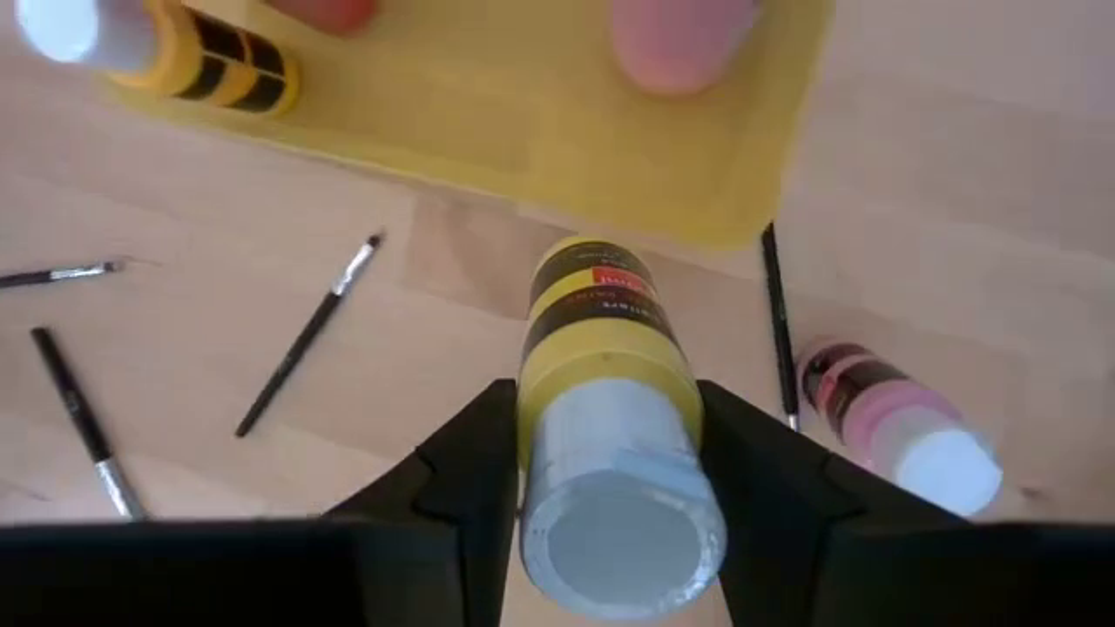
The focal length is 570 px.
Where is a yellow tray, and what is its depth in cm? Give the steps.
Position in the image: (523, 140)
Edge pixels: (182, 123), (795, 123)
Apparent span = 795 - 182 = 613 px
Actual span ≈ 28.9 cm
Distance from the camera = focal length · actual span / apparent span = 570 · 28.9 / 613 = 26.9 cm
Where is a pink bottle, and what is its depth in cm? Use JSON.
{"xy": [889, 427], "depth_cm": 17.5}
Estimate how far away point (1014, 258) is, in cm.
23.1
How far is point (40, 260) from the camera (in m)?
0.31
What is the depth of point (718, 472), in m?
0.09
